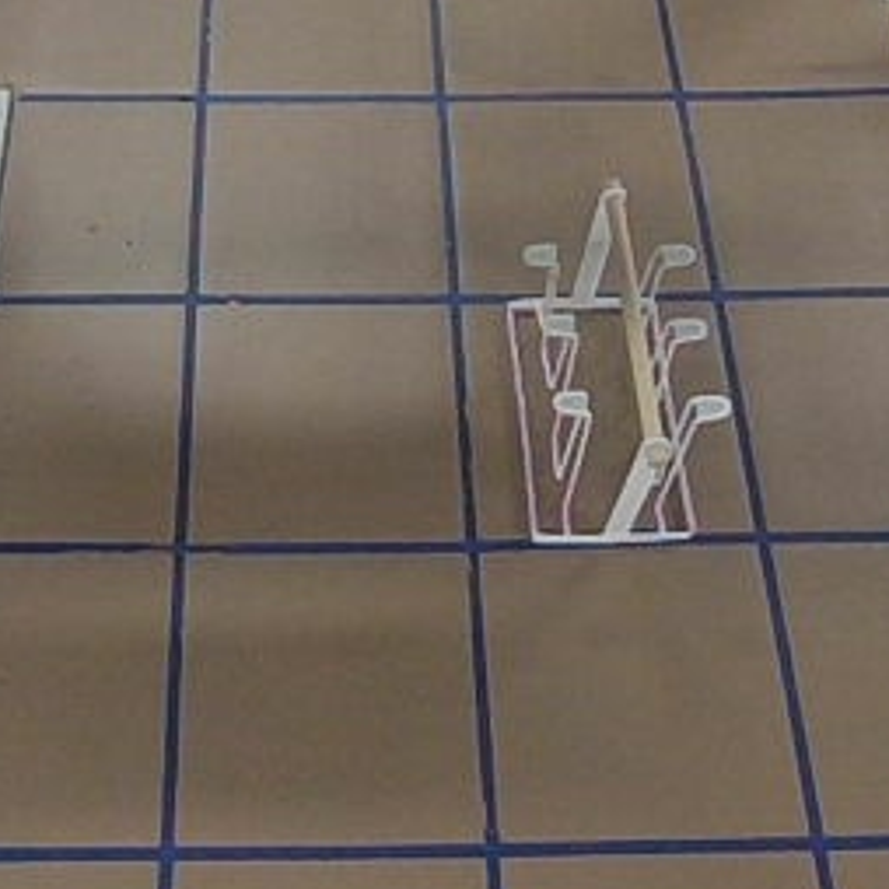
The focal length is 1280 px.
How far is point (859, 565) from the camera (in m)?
1.05
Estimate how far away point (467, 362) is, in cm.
114.7
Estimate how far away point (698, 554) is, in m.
1.05
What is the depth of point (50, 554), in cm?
106.1
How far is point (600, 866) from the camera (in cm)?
93.8
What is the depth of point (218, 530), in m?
1.07
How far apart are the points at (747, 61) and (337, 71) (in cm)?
42.0
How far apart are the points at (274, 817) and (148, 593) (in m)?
0.20
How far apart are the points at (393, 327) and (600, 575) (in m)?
0.29
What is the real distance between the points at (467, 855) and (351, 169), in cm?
63.7
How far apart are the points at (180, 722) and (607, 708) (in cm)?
33.1
